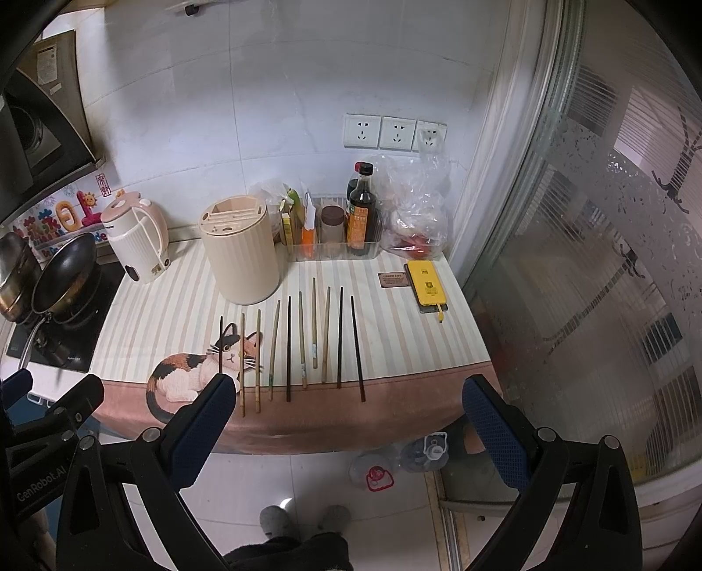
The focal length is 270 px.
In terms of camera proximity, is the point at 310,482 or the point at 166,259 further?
the point at 310,482

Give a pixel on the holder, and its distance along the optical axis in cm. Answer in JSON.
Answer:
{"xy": [241, 251], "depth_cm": 47.9}

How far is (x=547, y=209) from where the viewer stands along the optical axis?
464 mm

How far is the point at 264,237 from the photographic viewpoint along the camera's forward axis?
508 millimetres

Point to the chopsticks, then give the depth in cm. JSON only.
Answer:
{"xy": [288, 347], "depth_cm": 53.8}

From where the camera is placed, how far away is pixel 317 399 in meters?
0.475

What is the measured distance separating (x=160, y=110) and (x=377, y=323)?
0.751 metres

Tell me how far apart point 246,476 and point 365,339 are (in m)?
0.939

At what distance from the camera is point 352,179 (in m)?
0.647

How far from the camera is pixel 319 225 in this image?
0.643m

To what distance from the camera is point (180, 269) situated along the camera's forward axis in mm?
653

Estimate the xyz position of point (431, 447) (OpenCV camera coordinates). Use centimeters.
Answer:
(30.7, 56.9, 88.0)

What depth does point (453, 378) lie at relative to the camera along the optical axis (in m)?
0.517

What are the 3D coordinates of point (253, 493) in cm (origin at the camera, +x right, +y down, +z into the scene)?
(-42.0, 85.3, 90.1)

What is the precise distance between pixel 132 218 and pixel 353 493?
4.151ft

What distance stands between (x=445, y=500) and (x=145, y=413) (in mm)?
1171

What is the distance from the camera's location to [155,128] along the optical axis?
0.447m

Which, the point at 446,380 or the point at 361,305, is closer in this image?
the point at 446,380

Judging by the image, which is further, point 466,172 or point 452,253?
point 452,253
